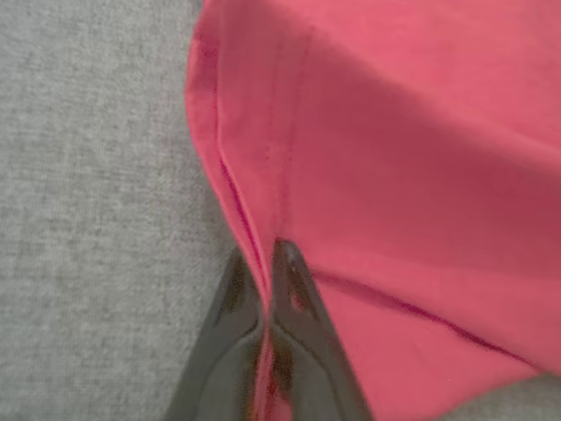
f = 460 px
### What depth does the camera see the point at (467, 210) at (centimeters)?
Roughly 11.4 centimeters.

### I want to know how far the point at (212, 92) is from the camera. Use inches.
4.3 inches from the camera.

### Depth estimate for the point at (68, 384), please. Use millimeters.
Close to 80 millimeters.

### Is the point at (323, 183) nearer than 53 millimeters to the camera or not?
nope

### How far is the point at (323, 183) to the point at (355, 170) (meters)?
Estimated: 0.008 meters.

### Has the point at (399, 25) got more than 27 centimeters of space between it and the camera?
nope

